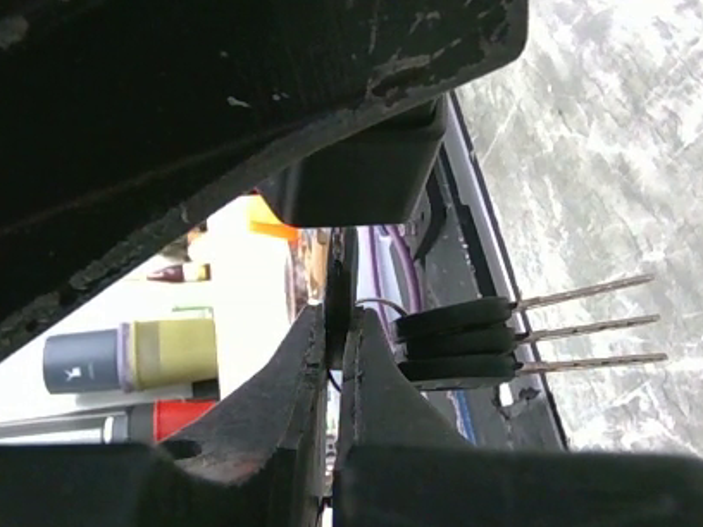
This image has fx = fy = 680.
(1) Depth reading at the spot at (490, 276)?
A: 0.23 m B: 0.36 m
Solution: B
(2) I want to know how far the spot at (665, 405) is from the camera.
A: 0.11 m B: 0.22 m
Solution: B
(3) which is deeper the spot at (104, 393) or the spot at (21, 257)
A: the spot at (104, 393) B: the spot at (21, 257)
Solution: A
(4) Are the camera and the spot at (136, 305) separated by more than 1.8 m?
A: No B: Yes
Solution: B
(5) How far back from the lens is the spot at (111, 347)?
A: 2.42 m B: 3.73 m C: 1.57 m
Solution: A
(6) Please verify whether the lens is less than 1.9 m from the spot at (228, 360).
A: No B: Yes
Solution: A
